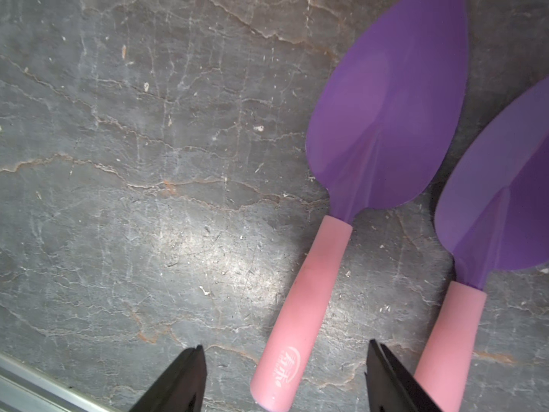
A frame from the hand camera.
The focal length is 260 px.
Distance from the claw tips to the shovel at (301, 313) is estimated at 0.046 m.
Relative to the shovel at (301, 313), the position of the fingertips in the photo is lower.
